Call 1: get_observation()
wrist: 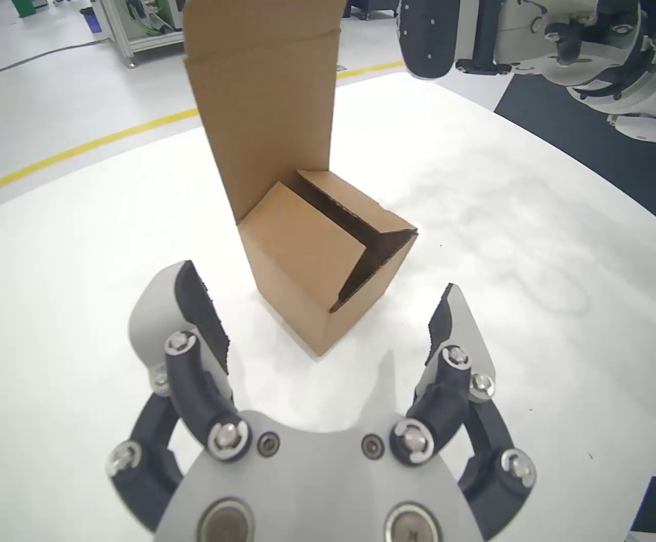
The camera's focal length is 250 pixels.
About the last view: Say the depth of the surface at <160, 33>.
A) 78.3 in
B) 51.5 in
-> A) 78.3 in
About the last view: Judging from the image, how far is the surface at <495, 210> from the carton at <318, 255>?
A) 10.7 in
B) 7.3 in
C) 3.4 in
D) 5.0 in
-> A) 10.7 in
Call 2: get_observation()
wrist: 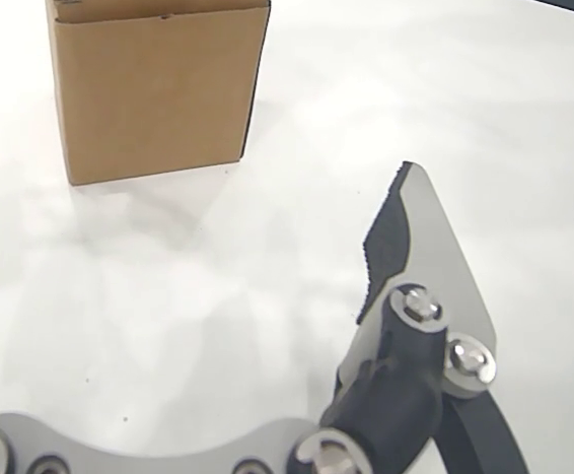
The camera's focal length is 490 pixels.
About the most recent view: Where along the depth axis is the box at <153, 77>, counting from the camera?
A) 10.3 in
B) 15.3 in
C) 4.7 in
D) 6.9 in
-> D) 6.9 in
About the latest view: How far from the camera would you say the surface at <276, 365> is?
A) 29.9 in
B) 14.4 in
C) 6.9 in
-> C) 6.9 in
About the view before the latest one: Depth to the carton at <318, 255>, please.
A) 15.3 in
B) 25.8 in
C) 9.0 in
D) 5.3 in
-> D) 5.3 in
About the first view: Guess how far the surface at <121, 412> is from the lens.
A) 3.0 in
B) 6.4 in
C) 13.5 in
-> B) 6.4 in
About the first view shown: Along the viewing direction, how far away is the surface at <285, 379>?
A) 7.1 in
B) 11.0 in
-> A) 7.1 in
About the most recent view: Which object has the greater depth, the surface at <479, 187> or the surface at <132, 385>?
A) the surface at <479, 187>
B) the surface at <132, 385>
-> A) the surface at <479, 187>
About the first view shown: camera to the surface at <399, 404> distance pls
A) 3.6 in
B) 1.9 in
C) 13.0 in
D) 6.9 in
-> D) 6.9 in
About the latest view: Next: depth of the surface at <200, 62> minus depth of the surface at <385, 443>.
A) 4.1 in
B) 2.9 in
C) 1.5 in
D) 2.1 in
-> A) 4.1 in
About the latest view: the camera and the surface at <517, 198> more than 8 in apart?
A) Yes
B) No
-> A) Yes
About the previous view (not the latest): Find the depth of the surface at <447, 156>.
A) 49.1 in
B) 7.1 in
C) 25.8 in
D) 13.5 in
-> D) 13.5 in
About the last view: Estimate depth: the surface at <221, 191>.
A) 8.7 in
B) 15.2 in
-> A) 8.7 in
